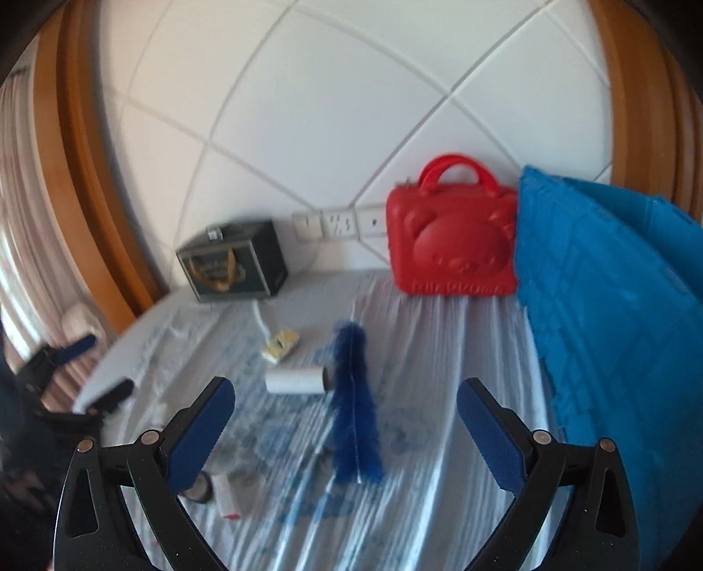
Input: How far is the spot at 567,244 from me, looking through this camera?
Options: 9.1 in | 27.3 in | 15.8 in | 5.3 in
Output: 9.1 in
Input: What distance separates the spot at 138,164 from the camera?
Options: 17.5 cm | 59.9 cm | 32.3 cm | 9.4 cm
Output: 59.9 cm
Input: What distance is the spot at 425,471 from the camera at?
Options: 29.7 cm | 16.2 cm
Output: 29.7 cm
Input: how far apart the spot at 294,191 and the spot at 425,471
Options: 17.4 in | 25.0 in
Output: 25.0 in
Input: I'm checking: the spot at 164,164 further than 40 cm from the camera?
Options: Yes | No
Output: Yes
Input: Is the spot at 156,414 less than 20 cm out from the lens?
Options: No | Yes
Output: No
